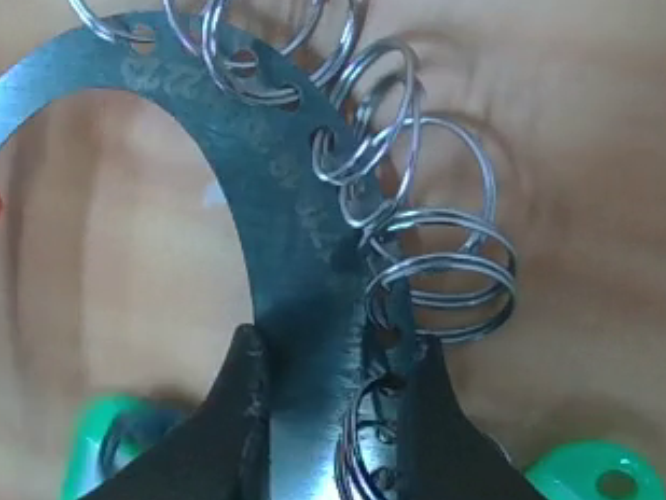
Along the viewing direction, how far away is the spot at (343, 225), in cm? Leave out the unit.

14.1

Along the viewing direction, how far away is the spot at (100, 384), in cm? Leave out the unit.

17.9

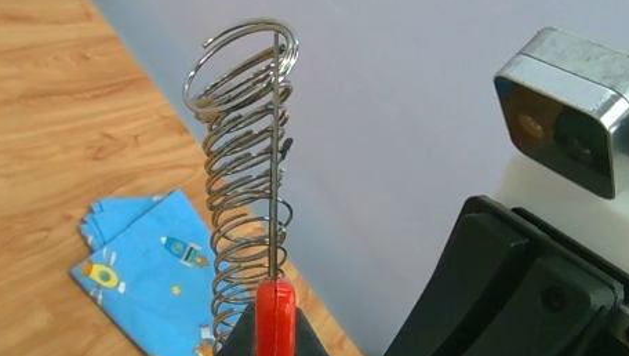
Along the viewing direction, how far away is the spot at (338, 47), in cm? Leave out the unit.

76.0

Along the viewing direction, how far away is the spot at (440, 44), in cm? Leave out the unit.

71.4

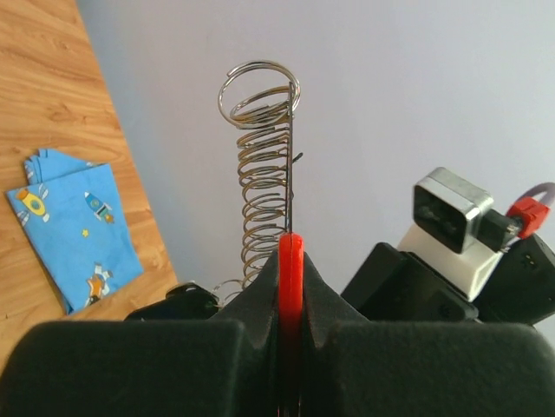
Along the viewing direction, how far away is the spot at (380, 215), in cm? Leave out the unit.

72.8

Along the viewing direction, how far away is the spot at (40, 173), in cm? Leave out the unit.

47.7

